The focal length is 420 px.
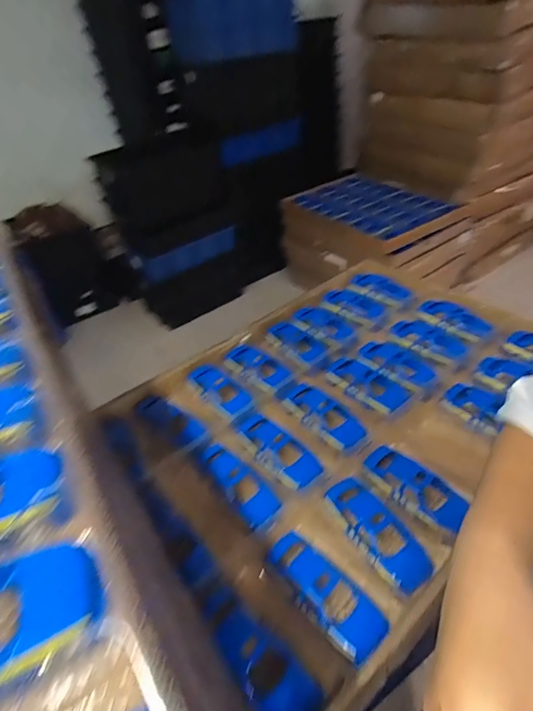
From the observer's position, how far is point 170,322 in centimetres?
216.9

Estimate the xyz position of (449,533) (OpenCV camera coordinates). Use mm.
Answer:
(191, 185, 439)

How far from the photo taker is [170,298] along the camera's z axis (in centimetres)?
210.3

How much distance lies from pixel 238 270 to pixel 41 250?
87.8 centimetres

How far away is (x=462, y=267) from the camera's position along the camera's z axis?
1.81 m

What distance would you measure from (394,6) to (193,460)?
168.0 cm

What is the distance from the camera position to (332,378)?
635 mm

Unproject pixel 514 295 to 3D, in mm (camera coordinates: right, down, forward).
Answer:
(1020, -248, 1732)

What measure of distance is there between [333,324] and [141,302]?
147.4 centimetres

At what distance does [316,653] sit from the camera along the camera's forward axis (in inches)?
14.65

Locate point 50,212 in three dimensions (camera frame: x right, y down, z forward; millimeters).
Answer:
(-970, -644, 1894)

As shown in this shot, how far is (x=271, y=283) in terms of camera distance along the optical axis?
6.902 ft

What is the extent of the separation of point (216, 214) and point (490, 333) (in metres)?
1.49

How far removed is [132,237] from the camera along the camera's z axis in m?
1.90

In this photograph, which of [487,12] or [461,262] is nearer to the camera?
[487,12]

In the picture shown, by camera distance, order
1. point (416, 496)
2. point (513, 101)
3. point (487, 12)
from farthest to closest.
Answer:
point (513, 101) → point (487, 12) → point (416, 496)

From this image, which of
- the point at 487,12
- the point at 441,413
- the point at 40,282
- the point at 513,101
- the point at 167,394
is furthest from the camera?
the point at 40,282

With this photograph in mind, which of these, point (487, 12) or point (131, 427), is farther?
point (487, 12)

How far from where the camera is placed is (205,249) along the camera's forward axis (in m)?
2.00

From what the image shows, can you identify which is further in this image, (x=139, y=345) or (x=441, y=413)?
(x=139, y=345)

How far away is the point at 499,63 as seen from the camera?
1.36 metres

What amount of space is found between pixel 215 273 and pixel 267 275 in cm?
25.8

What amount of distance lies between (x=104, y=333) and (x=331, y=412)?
162.0 centimetres
